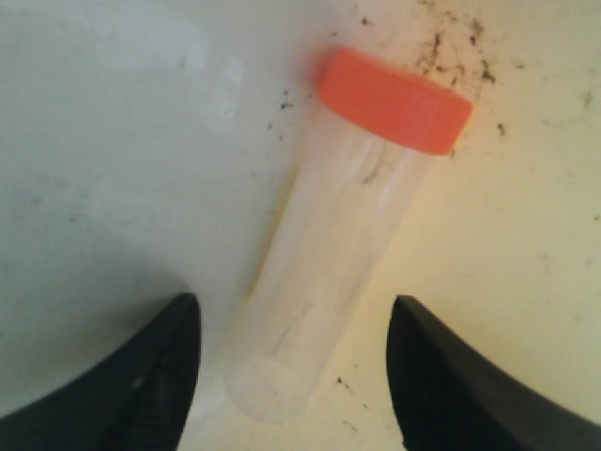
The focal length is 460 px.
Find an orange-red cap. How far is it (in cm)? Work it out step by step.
Position in the image: (389, 101)
Endpoints: (323, 76), (461, 130)
Span in pixels = √((461 − 323)² + (130 − 76)²) = 148 px
True span ≈ 3.4 cm
Distance = focal length × true span / span in pixels = 460 × 3.4 / 148 = 10.6 cm
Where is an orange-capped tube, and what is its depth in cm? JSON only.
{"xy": [362, 173], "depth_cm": 12.8}
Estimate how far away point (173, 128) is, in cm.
9.6
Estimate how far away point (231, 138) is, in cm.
10.5
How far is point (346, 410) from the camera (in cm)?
14.3
